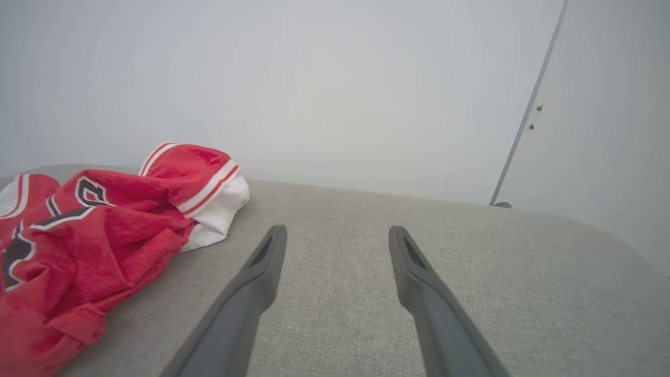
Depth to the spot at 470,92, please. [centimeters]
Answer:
47
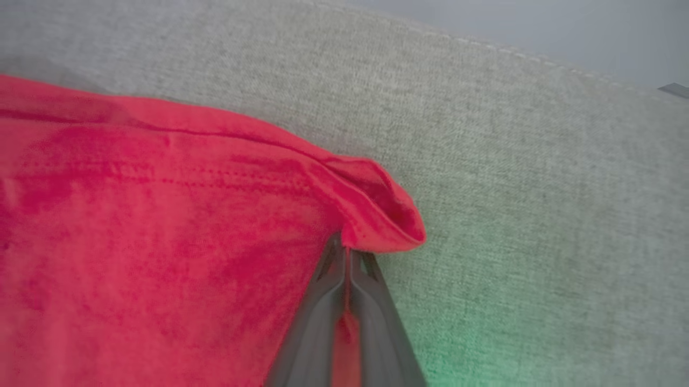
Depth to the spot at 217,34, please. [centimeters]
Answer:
12
